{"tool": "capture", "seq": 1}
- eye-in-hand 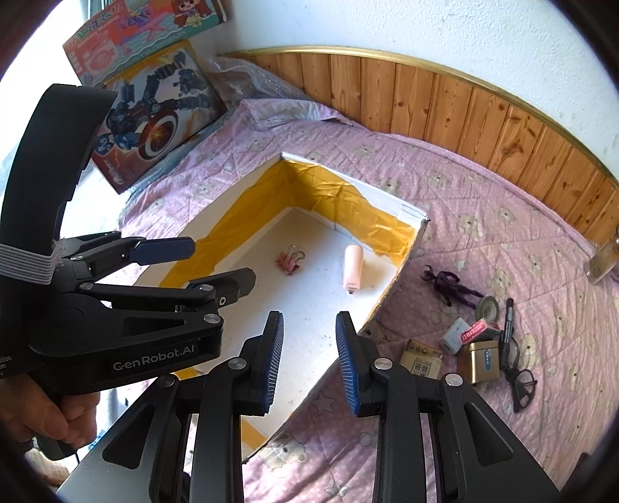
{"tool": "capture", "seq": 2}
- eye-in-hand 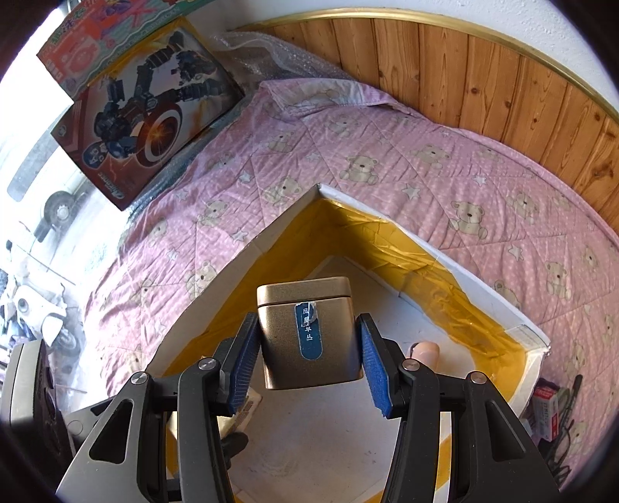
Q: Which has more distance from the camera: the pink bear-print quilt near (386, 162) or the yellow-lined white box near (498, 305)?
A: the pink bear-print quilt
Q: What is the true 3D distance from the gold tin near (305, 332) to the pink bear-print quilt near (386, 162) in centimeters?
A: 32.5 cm
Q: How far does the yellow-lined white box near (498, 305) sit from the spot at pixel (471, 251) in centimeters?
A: 15.9 cm
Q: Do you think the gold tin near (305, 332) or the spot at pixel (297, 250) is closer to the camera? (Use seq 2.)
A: the gold tin near (305, 332)
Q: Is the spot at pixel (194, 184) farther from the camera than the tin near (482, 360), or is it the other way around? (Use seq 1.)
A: the spot at pixel (194, 184)
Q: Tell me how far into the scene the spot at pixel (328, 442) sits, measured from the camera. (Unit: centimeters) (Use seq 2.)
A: 19.1 cm
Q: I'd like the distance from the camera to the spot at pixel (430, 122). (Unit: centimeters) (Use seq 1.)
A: 45.6 cm
